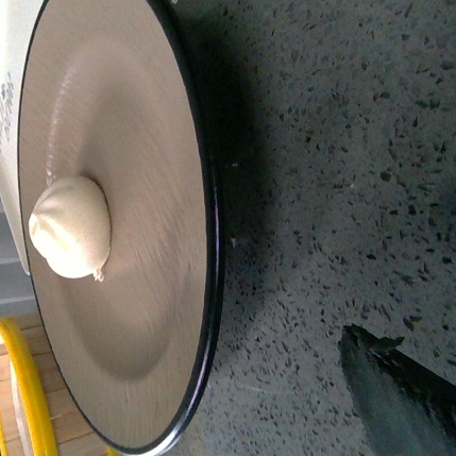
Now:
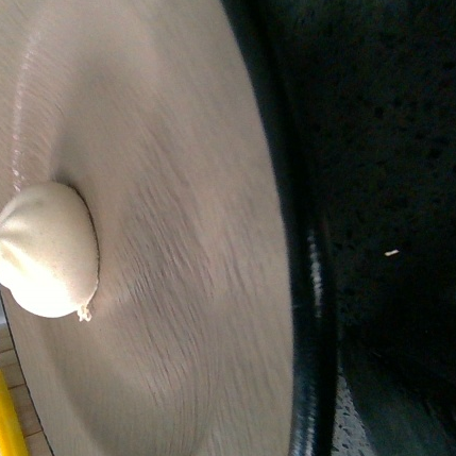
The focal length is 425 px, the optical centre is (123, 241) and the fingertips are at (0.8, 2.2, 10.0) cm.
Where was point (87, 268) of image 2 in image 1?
[102, 237]
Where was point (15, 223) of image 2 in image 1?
[51, 202]
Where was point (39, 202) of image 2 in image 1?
[70, 187]
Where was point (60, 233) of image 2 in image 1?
[83, 209]
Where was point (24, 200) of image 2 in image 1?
[58, 186]
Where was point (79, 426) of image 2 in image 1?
[91, 363]
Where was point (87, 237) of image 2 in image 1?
[103, 214]
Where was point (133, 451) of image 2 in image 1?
[131, 366]
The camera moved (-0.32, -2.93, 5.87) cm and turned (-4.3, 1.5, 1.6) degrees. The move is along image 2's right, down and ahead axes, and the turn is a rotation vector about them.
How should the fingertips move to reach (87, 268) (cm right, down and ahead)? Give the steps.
Match in image 1: (102, 237)
Lens distortion: small
Without the rotation = (102, 237) rotated by (4.3, -1.5, -1.6) degrees = (90, 206)
Parallax in y = 206 − 268 = -62 px
Pixels from centre = 206 − 241 = -35 px
Depth = (focal length × move down − pixels from centre × move ahead) / parallax = (425 × (-2.93) − (-35) × 5.87) / (-62) = (-1245.25 − (-205.45)) / (-62) = -1039.8 / (-62) = 16.8 cm
Right of the camera = (x − centre x) × depth / focal length = (87 − 123) × 16.8 / 425 = -1.4 cm
Down from the camera = (y − centre y) × depth / focal length = (268 − 241) × 16.8 / 425 = 1.1 cm
Offset = (right, down, depth) − fingertips = (-1.4, 1.1, 16.8) − (0.8, 2.2, 10.0) = (-2.2, -1.1, 6.8) cm
Between the fingers? no
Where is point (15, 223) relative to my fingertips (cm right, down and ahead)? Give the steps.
Match in image 1: (51, 202)
Lens distortion: small
Without the rotation = (51, 202) rotated by (4.3, -1.5, -1.6) degrees = (37, 172)
Parallax in y = 172 − 223 = -51 px
Pixels from centre = 172 − 241 = -69 px
Depth = (focal length × move down − pixels from centre × move ahead) / parallax = (425 × (-2.93) − (-69) × 5.87) / (-51) = (-1245.25 − (-405.03)) / (-51) = -840.22 / (-51) = 16.5 cm
Right of the camera = (x − centre x) × depth / focal length = (15 − 123) × 16.5 / 425 = -4.2 cm
Down from the camera = (y − centre y) × depth / focal length = (223 − 241) × 16.5 / 425 = -0.7 cm
Offset = (right, down, depth) − fingertips = (-4.2, -0.7, 16.5) − (0.8, 2.2, 10.0) = (-5.0, -2.9, 6.5) cm
Between the fingers? no
